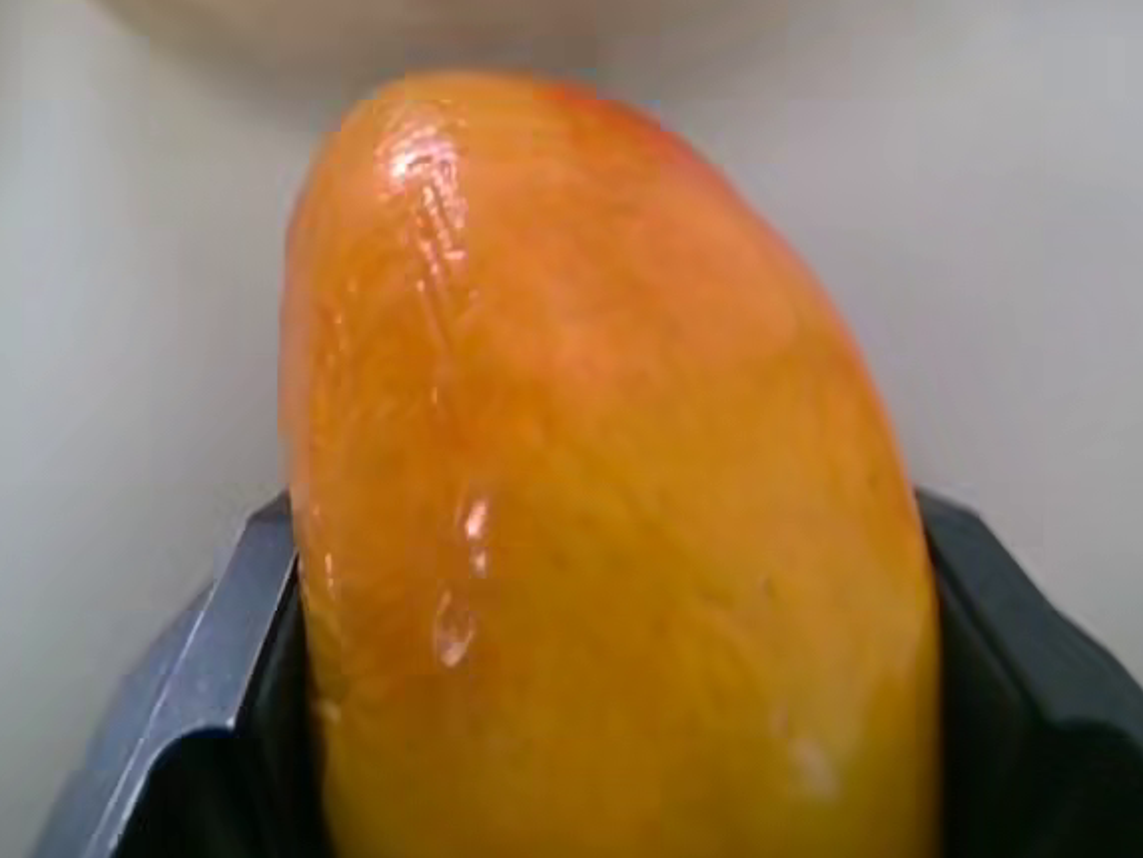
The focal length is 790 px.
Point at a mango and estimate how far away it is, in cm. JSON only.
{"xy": [613, 529], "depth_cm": 5.5}
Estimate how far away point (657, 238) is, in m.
0.063
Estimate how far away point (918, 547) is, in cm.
6.6
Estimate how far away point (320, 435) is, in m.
0.062
